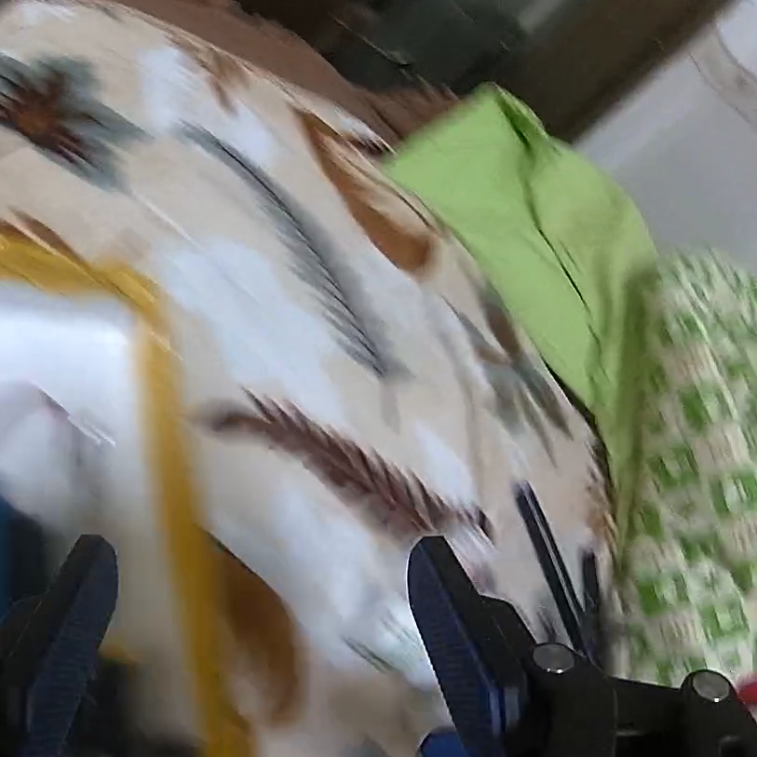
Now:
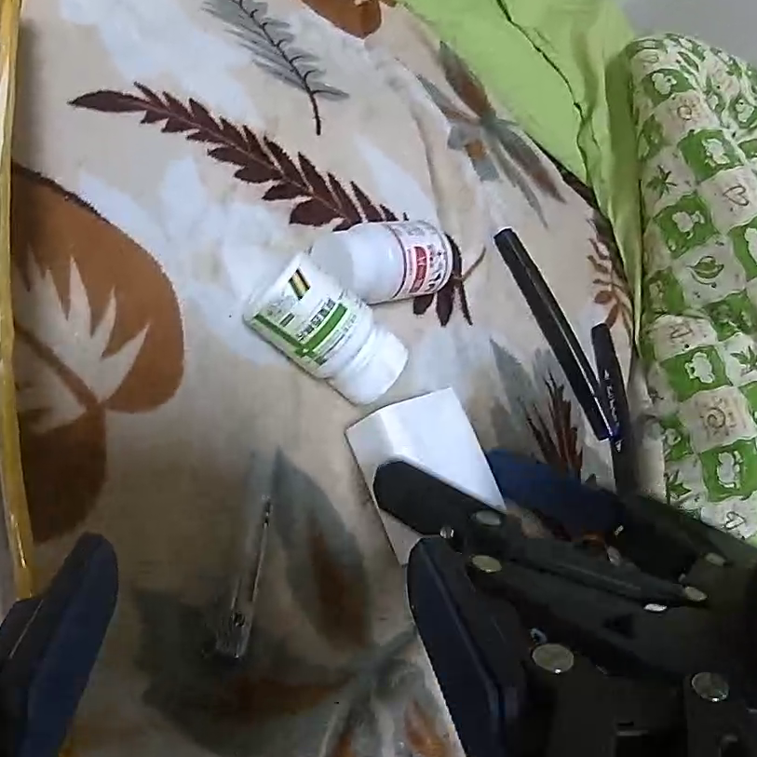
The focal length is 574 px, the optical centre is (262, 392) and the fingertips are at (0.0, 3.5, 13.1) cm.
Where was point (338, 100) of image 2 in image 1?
[403, 378]
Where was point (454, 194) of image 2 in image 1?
[488, 461]
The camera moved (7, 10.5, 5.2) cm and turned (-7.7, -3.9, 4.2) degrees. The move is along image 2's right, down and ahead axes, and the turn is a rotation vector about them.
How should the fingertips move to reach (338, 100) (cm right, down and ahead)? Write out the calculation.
Match in image 1: (403, 378)
Lens distortion: too large to triangulate
Estimated depth ~ 30.0 cm
Right of the camera ~ 4.4 cm
Down from the camera ~ -16.9 cm
From the fingertips = (right, down, depth) - fingertips = (4.4, -16.9, 30.0) - (0.0, 3.5, 13.1) = (4.4, -20.4, 16.9) cm
Between the fingers? no
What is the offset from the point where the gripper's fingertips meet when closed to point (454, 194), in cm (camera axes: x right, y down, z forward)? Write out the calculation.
Match in image 1: (488, 461)
Lens distortion: too large to triangulate
Estimated depth ~ 31.4 cm
Right of the camera ~ 11.5 cm
Down from the camera ~ -11.8 cm
From the fingertips = (right, down, depth) - fingertips = (11.5, -11.8, 31.4) - (0.0, 3.5, 13.1) = (11.5, -15.3, 18.3) cm
Between the fingers? no
